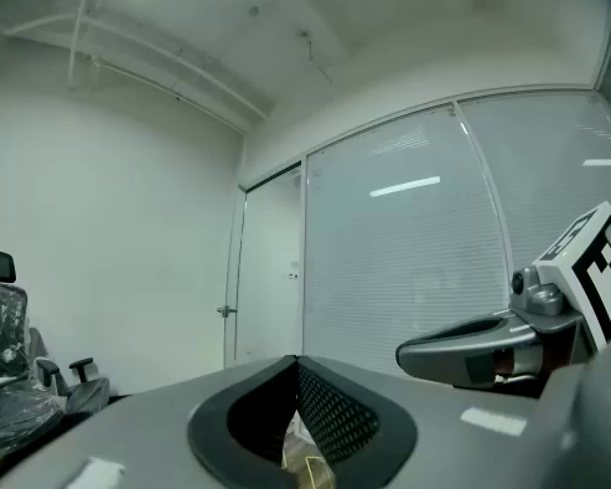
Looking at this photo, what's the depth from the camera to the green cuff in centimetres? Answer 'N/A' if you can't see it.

N/A

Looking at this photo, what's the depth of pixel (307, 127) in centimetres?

166 centimetres

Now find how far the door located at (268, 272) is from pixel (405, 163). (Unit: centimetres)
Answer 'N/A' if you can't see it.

130 centimetres

